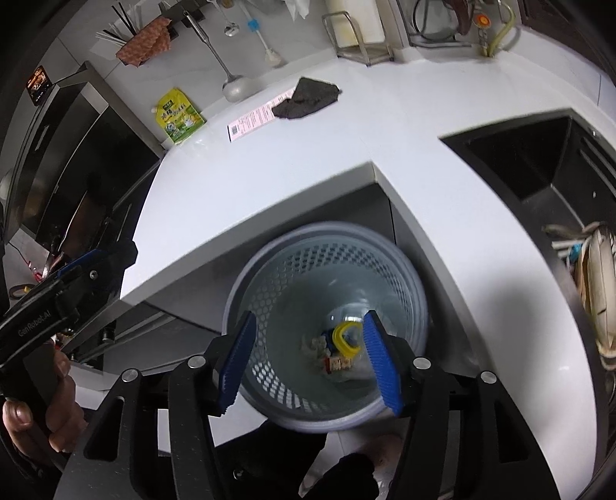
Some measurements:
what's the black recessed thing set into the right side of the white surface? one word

sink

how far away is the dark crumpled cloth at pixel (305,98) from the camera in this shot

36.7 centimetres

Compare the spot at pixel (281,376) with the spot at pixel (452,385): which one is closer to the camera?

the spot at pixel (452,385)

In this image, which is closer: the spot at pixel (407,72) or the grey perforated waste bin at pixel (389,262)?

the grey perforated waste bin at pixel (389,262)

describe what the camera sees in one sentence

A gripper with blue-padded jaws is held over a grey perforated bin with some trash in it, beside a white kitchen counter with a dark sink on the right.

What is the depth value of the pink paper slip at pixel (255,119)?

41.8 centimetres

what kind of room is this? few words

a home kitchen

